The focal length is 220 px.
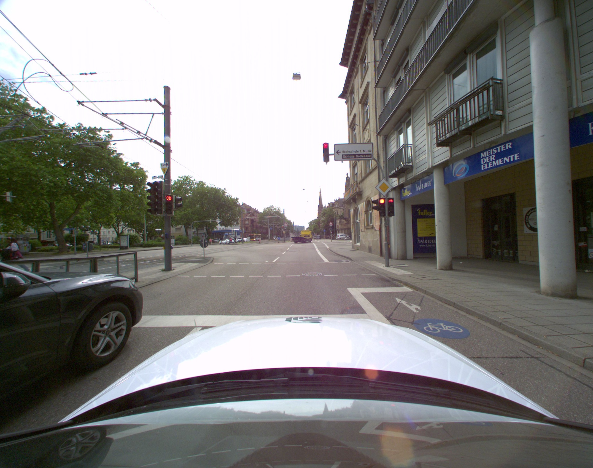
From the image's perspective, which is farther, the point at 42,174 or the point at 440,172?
the point at 42,174

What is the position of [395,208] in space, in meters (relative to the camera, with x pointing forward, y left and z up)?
(12.27, -5.26, 1.31)

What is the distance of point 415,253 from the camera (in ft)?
41.4

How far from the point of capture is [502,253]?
410 inches

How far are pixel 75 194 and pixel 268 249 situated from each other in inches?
1181

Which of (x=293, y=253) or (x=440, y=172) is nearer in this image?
(x=440, y=172)

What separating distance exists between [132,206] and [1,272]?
153ft

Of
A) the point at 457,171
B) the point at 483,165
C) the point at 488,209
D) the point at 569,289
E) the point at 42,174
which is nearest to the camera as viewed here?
the point at 569,289

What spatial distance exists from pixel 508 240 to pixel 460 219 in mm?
2375

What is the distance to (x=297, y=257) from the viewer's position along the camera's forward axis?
15.5m

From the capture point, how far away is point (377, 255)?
1366cm

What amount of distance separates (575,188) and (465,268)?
576cm

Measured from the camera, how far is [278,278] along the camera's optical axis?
25.0 feet

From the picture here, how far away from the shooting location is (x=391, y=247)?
12586mm

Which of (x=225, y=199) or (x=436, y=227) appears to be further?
(x=225, y=199)

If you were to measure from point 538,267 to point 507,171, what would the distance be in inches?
270

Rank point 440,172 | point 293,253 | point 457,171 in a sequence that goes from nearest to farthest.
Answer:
point 457,171 → point 440,172 → point 293,253

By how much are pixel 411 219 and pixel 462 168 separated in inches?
200

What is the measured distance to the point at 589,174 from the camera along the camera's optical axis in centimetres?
685

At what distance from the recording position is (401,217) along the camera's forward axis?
12.1 metres

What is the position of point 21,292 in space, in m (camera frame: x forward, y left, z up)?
(1.86, 2.34, -0.50)

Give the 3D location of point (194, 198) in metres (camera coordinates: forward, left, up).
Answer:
(68.30, 32.65, 10.25)

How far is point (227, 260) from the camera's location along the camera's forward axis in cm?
1394
